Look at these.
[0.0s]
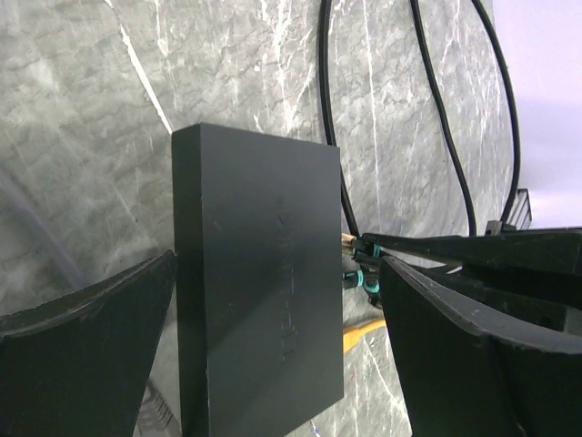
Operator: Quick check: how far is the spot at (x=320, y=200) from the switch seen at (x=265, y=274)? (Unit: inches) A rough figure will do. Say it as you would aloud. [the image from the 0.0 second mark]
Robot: two inches
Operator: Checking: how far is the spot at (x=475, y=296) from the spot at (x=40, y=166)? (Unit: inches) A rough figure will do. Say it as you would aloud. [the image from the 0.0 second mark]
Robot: eight inches
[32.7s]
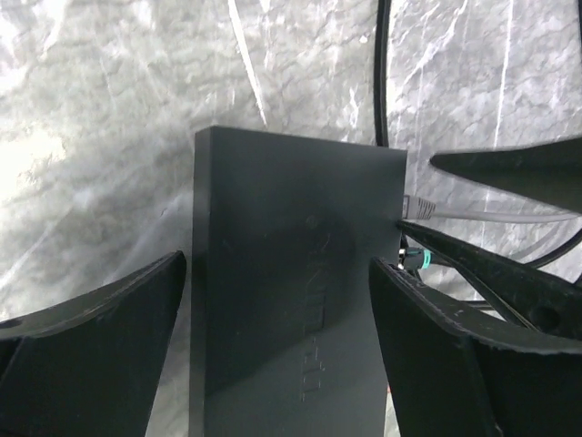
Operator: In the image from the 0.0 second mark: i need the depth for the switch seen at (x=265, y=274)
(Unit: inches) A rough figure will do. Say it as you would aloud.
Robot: seven inches
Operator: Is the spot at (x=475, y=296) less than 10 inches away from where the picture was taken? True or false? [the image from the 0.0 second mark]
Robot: true
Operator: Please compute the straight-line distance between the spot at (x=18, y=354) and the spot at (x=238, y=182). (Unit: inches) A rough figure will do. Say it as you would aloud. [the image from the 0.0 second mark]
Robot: four inches
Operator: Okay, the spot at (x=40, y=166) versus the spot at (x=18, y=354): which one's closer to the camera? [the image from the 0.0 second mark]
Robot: the spot at (x=18, y=354)
